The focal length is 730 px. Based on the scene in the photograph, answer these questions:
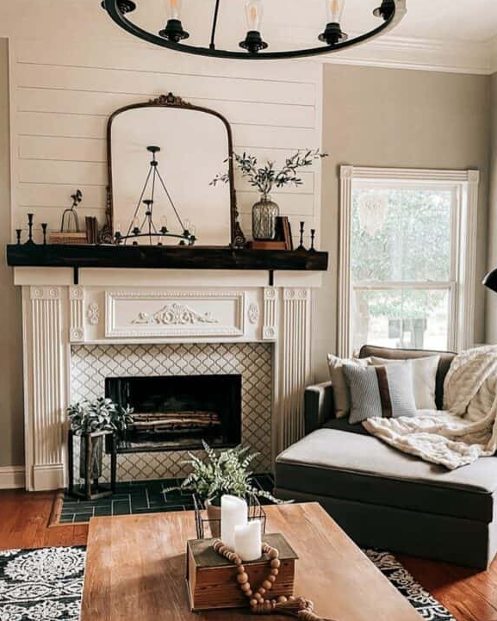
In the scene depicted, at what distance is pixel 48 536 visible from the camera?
3.74 metres

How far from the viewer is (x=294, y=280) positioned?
15.7 ft

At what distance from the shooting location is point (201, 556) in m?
1.95

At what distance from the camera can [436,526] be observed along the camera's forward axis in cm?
326

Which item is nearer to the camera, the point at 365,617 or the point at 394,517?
the point at 365,617

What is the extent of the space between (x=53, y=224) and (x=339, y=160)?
188 cm

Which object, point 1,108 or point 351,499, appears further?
point 1,108

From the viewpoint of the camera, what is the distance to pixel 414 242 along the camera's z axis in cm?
513

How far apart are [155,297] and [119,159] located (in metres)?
0.88

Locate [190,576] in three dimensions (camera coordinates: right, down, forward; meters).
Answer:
(-0.16, 0.73, 1.99)

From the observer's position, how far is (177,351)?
15.9 feet

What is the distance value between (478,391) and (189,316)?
1.84m

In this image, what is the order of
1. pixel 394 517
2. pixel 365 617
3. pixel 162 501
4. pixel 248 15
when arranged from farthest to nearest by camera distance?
pixel 162 501 → pixel 394 517 → pixel 248 15 → pixel 365 617

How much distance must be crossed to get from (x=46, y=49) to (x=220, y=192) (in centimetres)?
133

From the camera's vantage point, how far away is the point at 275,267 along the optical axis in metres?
4.66

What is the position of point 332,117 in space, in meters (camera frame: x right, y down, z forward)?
(0.55, -1.27, 4.88)

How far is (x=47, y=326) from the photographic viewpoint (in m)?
4.54

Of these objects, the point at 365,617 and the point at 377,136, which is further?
the point at 377,136

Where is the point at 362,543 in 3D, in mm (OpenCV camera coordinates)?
(539, 1109, 3420)

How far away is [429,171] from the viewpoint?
196 inches

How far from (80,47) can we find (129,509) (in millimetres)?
2777

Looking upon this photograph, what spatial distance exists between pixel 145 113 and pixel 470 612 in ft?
11.1

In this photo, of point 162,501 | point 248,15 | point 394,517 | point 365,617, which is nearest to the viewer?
point 365,617
